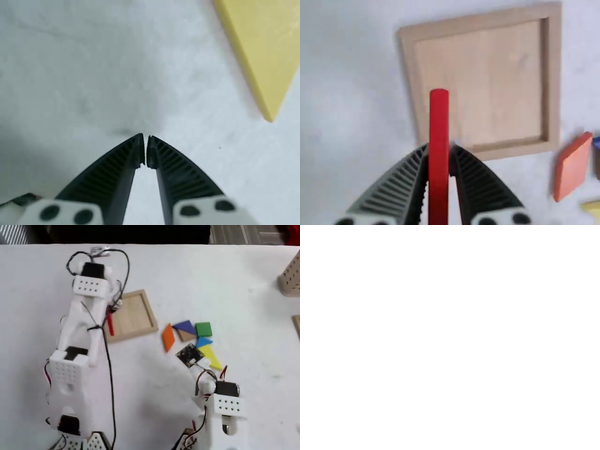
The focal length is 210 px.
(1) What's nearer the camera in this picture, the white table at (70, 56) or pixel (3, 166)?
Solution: the white table at (70, 56)
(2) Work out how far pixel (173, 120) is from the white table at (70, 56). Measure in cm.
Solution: 6.9 centimeters
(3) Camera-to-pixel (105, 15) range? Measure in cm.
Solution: 10.9 centimeters
